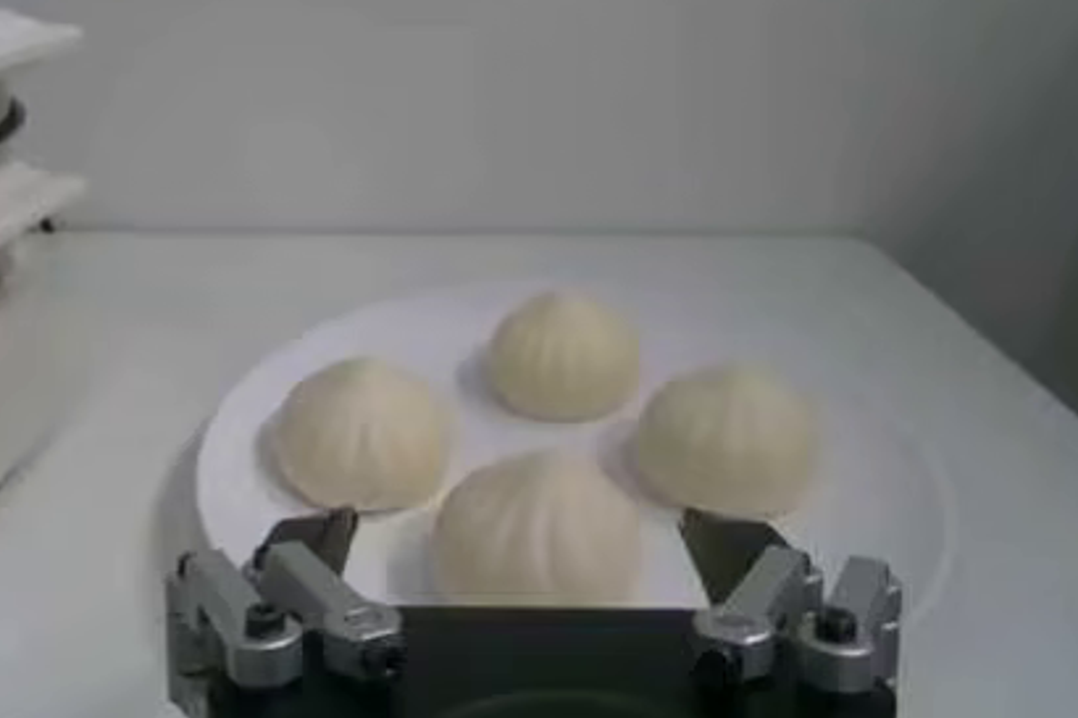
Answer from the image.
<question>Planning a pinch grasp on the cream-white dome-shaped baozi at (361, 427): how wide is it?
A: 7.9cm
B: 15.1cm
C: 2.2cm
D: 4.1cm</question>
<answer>A</answer>
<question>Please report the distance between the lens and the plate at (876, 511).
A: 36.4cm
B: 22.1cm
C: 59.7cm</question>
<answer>A</answer>
